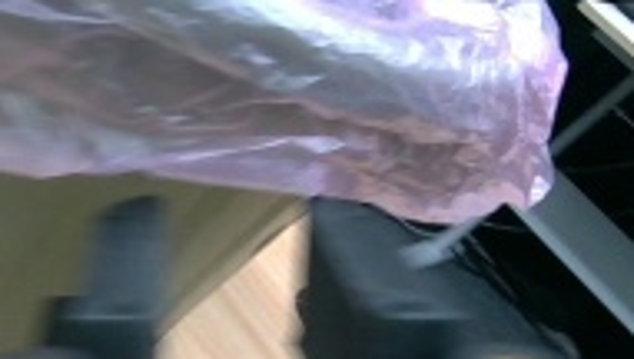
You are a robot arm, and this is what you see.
Q: What's the z-distance of the surface at (x=579, y=240) from the camera?
A: ~1.896 meters.
Q: What's the z-distance of the surface at (x=609, y=121) from the camera?
A: ~1.841 meters.
Q: What's the z-distance of the surface at (x=21, y=161) from the camera?
A: ~0.085 meters.
Q: What's the z-distance of the surface at (x=263, y=270) from the camera?
A: ~0.396 meters.
Q: What's the z-distance of the surface at (x=84, y=211) from the camera?
A: ~0.115 meters.
Q: What's the z-distance of the surface at (x=154, y=91) from the camera?
A: ~0.086 meters.
Q: depth of the surface at (x=1, y=234)
A: ~0.115 meters.
